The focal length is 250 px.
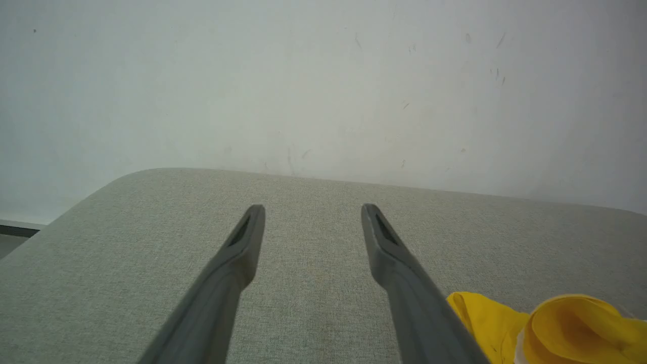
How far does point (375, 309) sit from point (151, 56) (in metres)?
0.587

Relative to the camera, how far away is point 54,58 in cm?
48.1

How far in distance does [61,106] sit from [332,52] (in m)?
0.622

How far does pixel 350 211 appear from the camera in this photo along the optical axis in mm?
321

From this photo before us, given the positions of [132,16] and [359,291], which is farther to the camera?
[132,16]

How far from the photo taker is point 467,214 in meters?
0.323

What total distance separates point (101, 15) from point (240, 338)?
0.619 metres

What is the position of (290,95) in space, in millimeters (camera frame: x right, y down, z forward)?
(-65, -161, 505)

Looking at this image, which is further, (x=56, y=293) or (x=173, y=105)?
(x=173, y=105)

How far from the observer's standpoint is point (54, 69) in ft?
1.614

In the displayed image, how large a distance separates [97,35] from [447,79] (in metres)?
0.686

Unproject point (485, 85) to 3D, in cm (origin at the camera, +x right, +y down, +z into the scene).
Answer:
(31.3, -17.2, 46.6)

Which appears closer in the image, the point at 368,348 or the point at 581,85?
the point at 368,348

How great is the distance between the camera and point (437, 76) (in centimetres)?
46.6

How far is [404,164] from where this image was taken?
0.559 metres

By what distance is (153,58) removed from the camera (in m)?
0.484

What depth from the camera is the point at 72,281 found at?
21.1cm
